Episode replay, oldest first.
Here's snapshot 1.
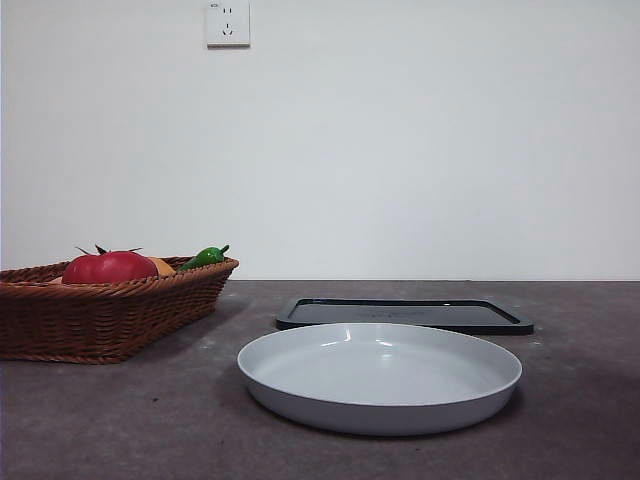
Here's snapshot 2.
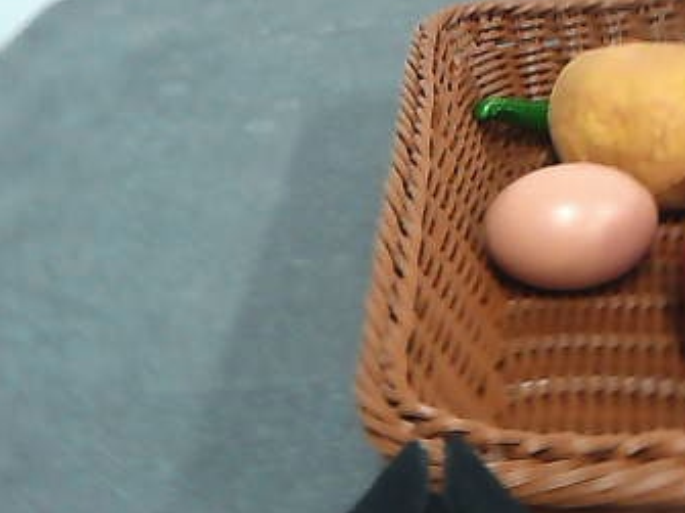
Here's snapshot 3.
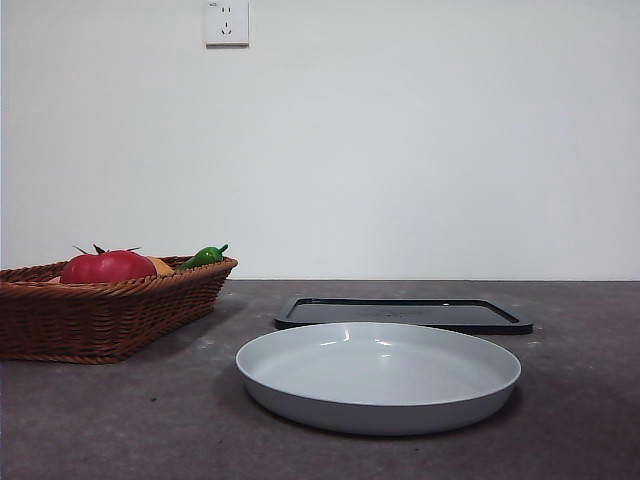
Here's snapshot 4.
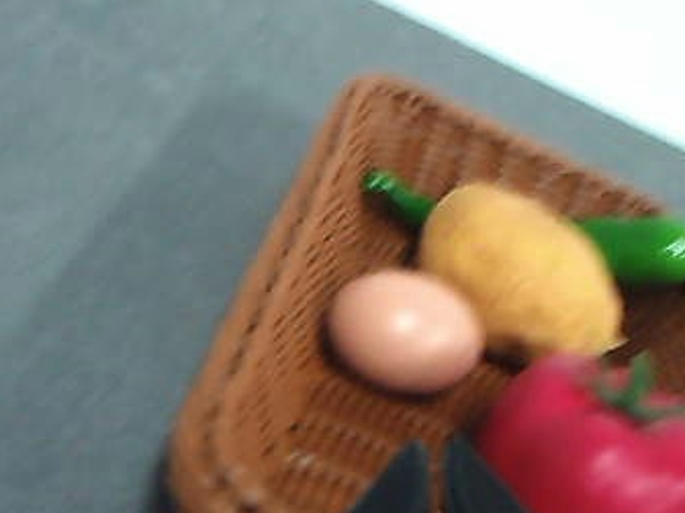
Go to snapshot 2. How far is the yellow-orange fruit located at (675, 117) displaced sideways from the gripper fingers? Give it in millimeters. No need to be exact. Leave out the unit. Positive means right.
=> +83
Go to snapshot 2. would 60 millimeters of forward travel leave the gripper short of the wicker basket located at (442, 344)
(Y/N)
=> Y
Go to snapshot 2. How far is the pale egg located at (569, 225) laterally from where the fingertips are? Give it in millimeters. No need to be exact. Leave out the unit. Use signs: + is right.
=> +42
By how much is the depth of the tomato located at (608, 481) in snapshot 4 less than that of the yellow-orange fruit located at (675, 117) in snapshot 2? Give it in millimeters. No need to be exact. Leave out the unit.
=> 57
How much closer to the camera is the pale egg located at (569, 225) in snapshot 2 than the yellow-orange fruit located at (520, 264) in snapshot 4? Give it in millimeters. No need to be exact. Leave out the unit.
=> 65
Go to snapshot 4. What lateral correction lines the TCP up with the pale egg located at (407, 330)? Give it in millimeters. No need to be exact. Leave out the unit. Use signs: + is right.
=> -11
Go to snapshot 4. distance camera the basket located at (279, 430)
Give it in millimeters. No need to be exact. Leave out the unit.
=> 300
